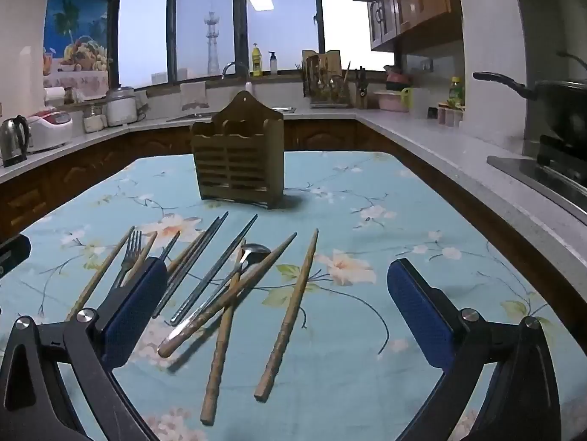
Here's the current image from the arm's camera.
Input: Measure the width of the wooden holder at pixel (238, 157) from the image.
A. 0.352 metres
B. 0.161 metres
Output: B
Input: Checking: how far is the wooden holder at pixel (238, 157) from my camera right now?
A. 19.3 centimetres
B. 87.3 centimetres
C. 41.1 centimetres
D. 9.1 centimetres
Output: C
